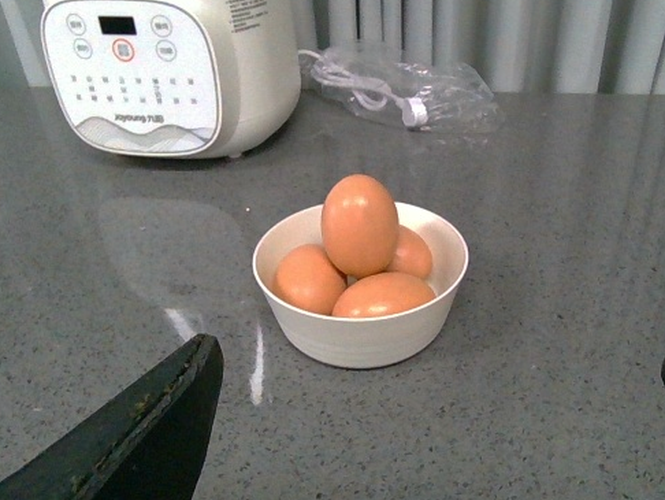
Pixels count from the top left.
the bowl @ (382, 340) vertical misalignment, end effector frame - Down: 0.113 m
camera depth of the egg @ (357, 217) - 0.282 m
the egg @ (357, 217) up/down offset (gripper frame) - Down: 0.067 m
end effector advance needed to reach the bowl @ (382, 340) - 0.129 m
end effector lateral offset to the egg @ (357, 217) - Left: 0.024 m
